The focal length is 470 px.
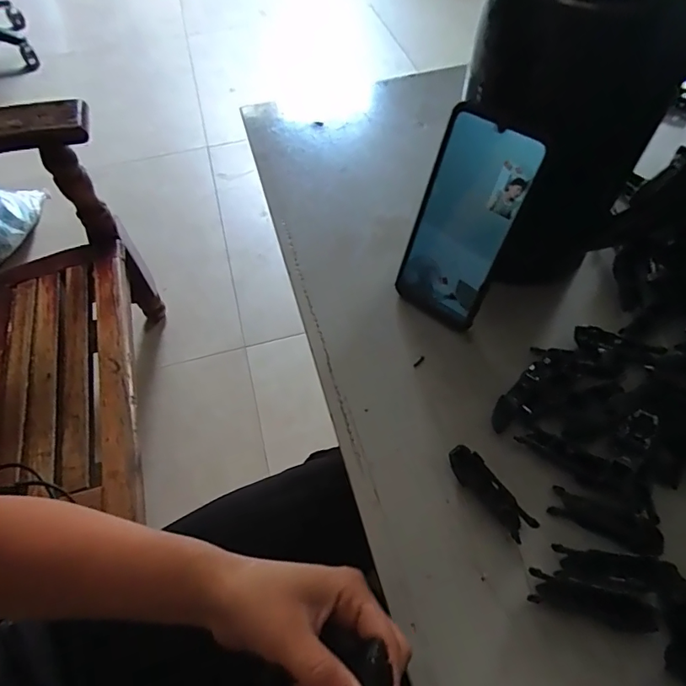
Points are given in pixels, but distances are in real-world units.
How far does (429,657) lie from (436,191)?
1.054 ft

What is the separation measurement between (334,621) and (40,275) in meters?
0.860

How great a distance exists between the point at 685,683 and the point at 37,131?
0.928 m

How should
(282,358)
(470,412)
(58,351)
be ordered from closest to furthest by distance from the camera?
(470,412)
(58,351)
(282,358)

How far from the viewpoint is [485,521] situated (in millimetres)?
333

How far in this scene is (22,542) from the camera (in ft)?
0.952

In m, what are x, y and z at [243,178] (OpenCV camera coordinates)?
(-0.300, -0.498, 1.426)

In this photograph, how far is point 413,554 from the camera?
32.5 centimetres

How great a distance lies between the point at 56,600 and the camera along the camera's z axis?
0.285m

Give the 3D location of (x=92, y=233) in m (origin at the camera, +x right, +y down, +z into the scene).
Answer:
(-0.474, -0.206, 0.890)

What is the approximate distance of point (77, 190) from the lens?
31.42 inches

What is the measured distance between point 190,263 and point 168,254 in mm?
91

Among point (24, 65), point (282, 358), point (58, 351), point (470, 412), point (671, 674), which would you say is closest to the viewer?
point (671, 674)

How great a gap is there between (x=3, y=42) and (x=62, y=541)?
101.85 inches

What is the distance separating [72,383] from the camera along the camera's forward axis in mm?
688

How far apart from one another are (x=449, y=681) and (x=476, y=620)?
0.038m

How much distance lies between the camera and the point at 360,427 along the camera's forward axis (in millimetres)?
374

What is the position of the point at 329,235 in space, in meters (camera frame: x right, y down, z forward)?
(-0.015, -0.114, 0.501)

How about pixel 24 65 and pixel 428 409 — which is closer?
pixel 428 409

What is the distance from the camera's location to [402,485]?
13.78 inches

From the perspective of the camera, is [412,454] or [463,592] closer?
[463,592]

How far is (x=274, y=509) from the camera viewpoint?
18.18 inches

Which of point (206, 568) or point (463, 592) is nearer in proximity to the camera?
point (206, 568)
